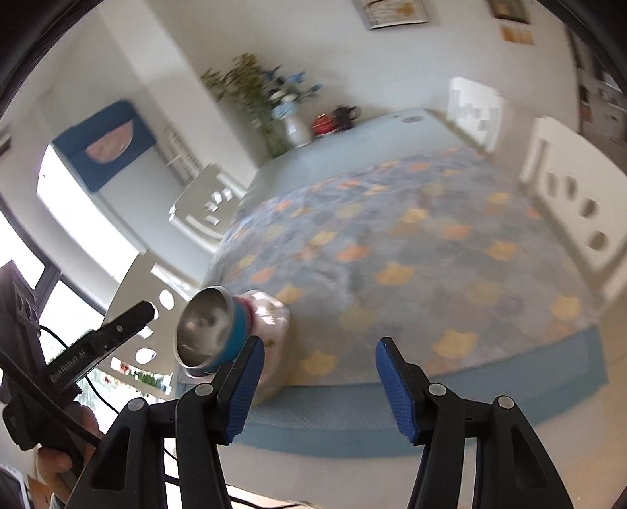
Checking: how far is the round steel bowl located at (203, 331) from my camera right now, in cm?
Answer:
Measured from the camera, the round steel bowl located at (203, 331) is 32.2 centimeters away.
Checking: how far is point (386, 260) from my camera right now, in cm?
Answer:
Measured from the camera, point (386, 260) is 40.8 centimeters away.
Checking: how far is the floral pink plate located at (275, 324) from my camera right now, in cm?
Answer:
Measured from the camera, the floral pink plate located at (275, 324) is 35.5 centimeters away.
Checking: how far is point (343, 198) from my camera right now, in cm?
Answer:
Measured from the camera, point (343, 198) is 59.7 centimeters away.
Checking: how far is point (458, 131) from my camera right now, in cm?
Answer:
Measured from the camera, point (458, 131) is 75.6 centimeters away.
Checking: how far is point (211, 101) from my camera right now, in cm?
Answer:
Measured from the camera, point (211, 101) is 81.3 centimeters away.
